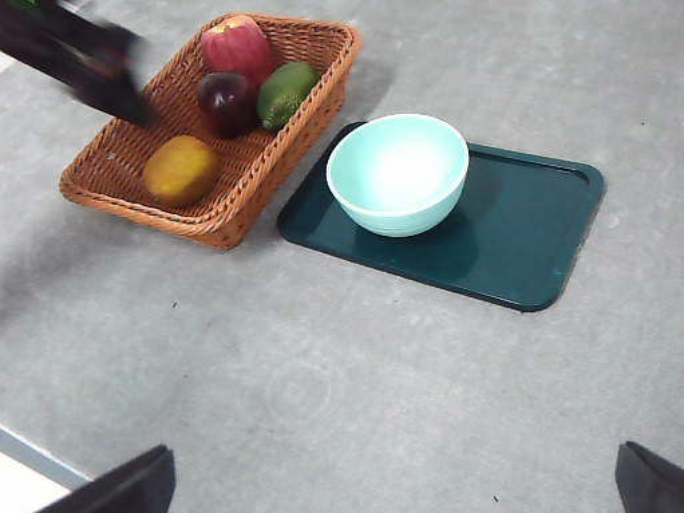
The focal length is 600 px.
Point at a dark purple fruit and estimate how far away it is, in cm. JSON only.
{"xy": [225, 93], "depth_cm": 59.0}
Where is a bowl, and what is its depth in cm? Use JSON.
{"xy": [398, 169], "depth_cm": 54.6}
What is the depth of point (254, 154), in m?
0.615
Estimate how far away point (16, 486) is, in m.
0.459
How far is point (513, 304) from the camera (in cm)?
47.5
